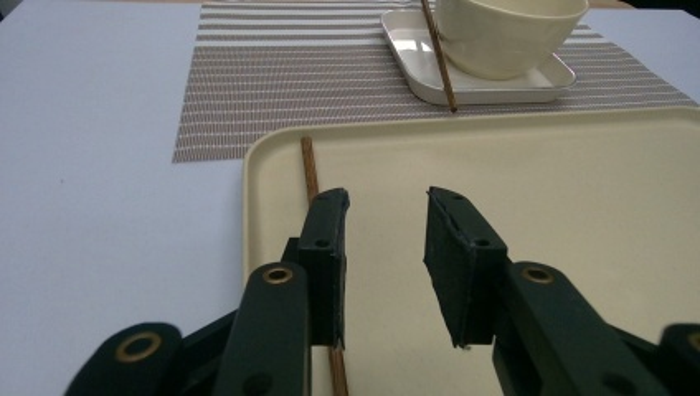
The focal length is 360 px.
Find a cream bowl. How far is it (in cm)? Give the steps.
Position in the image: (502, 35)
Endpoints: (441, 39), (563, 39)
Size in pixels = 563 − 441 = 122 px
True size ≈ 9.3 cm
Depth = focal length × true size / size in pixels = 360 × 9.3 / 122 = 27.4 cm
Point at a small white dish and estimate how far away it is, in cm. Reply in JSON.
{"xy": [535, 86], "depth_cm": 31.5}
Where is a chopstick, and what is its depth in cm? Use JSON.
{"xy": [335, 360], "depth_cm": 14.9}
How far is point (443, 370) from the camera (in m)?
0.152
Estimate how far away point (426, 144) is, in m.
0.251
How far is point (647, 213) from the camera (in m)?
0.225
